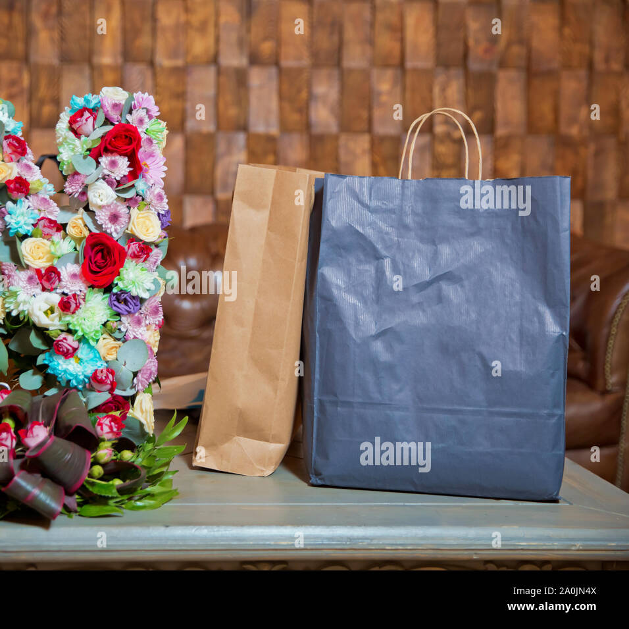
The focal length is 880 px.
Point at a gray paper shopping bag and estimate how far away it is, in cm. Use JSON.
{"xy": [437, 335], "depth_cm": 108.9}
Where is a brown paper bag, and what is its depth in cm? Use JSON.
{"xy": [257, 324], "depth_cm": 115.9}
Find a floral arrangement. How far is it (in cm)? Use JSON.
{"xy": [33, 289], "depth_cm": 109.2}
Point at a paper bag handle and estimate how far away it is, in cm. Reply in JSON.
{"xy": [461, 133], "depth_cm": 116.2}
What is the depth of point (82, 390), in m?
1.10
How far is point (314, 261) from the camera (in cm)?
114.1
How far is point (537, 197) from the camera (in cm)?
106.9
